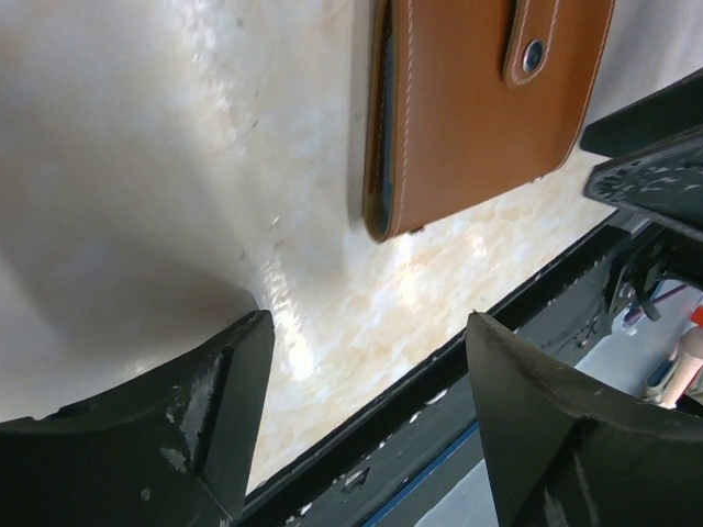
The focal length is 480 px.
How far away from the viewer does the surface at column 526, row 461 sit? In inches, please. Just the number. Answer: 3.5
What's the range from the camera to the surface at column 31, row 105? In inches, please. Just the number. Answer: 3.5
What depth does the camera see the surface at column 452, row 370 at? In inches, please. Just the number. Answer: 10.7
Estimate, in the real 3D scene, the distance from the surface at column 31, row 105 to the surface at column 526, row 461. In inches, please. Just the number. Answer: 4.5
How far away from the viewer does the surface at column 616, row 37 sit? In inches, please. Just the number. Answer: 8.3
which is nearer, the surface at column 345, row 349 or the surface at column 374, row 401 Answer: surface at column 345, row 349
